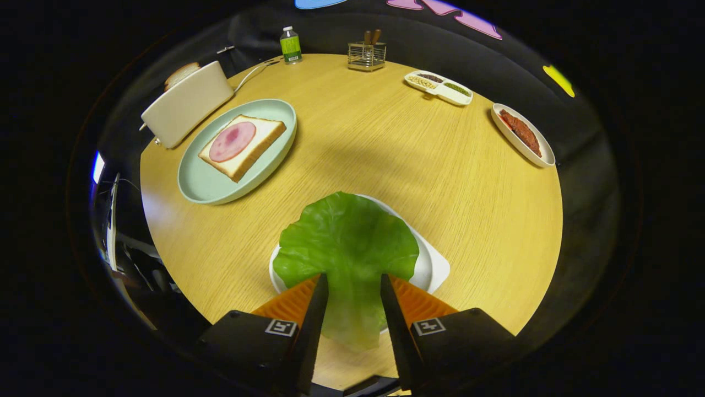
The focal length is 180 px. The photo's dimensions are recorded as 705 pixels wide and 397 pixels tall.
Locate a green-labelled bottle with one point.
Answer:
(289, 45)

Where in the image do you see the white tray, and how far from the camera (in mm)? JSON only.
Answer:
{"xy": [434, 270], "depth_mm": 152}

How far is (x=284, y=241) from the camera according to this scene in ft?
0.496

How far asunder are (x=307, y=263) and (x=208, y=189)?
19.6 centimetres

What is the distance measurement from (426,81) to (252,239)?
46.6cm

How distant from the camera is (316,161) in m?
0.225

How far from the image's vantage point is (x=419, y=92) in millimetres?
291

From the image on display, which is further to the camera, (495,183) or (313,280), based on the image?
(495,183)

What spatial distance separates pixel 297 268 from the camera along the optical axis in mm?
142

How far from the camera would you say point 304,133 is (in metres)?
0.247

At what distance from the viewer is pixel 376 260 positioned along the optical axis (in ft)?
0.476

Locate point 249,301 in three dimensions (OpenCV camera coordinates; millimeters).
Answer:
(-123, 125, 149)

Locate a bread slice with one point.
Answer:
[181,74]

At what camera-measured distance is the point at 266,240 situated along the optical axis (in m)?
0.181

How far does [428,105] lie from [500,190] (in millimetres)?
216

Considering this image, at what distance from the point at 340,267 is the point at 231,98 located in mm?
541

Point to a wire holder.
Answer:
[366,55]

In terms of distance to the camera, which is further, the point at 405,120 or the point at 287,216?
the point at 405,120

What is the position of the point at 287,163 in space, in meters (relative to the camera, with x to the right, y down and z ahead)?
(-0.094, -0.065, 0.224)

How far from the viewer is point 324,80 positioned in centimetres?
32.4

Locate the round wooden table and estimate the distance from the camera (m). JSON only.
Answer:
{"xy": [385, 154], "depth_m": 0.224}

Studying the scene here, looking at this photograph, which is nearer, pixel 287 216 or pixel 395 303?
pixel 395 303

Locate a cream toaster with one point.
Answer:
(184,105)
